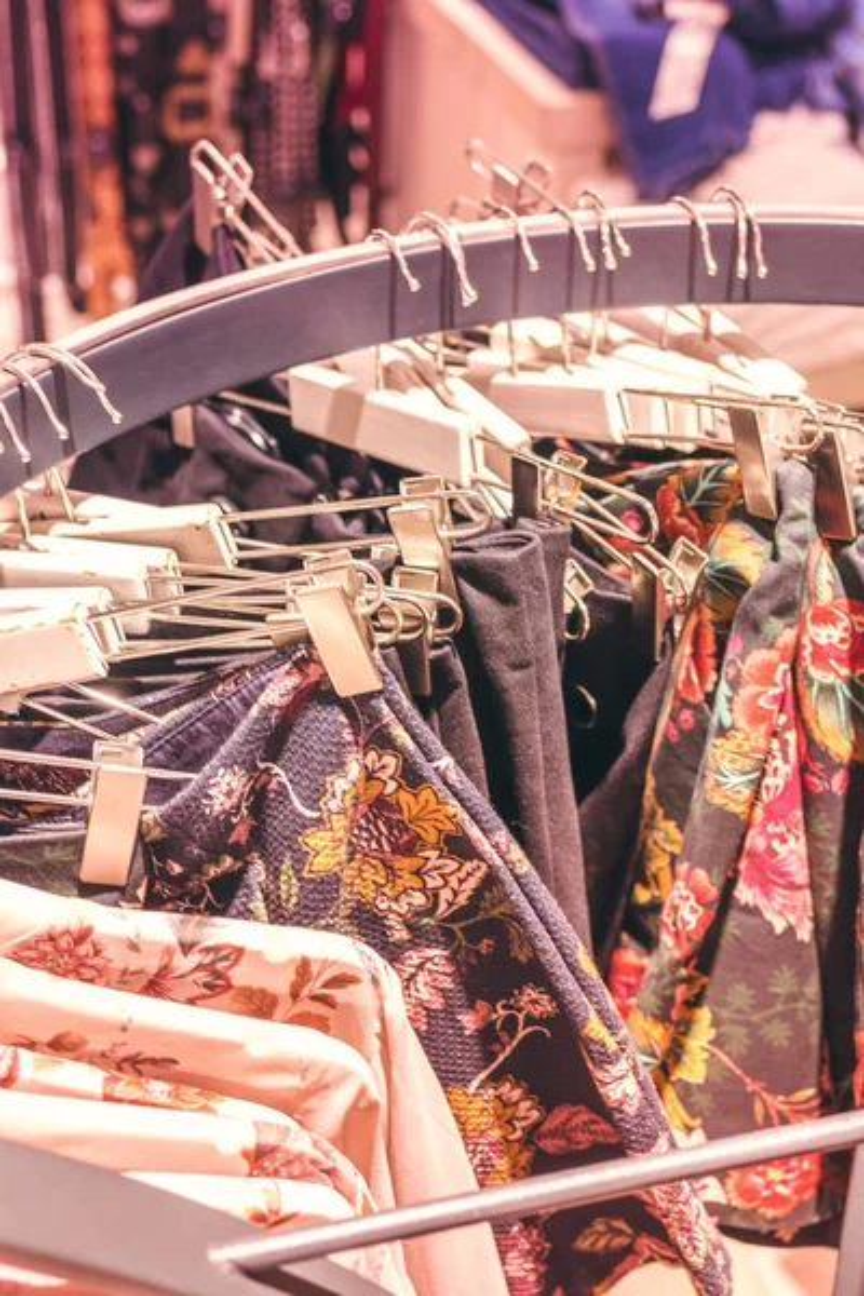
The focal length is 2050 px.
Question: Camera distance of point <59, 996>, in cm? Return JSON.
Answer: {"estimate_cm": 80.5}

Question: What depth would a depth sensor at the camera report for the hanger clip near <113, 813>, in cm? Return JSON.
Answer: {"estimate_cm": 83.7}

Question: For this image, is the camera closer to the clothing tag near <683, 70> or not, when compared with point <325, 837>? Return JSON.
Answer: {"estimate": false}

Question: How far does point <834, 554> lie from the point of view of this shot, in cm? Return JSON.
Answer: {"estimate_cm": 92.3}

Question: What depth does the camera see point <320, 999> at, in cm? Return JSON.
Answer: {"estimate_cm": 83.2}

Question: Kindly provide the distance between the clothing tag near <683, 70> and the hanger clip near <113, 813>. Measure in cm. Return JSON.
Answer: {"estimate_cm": 119.7}

